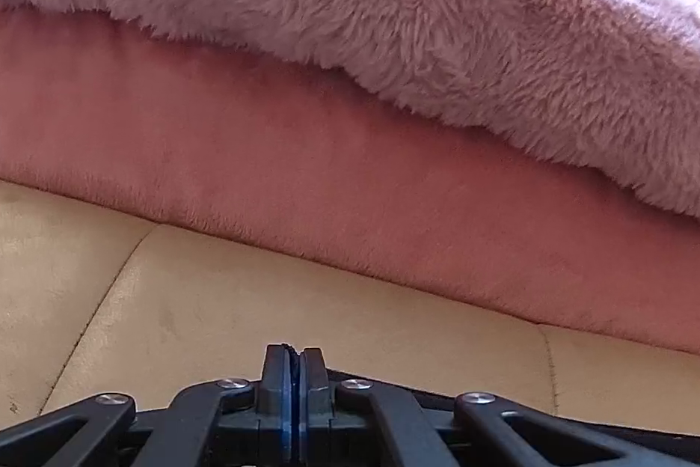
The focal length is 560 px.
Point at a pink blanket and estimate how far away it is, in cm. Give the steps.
Position in the image: (261, 150)
Edges: (360, 273), (398, 109)
Size in pixels = sqrt((398 - 360)**2 + (273 - 109)**2) = 168 px
Actual size ~ 8.3 cm
Depth = focal length * actual size / size in pixels = 560 * 8.3 / 168 = 27.7 cm
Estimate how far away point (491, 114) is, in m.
0.255
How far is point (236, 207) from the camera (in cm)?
25.7
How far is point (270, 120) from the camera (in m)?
0.267
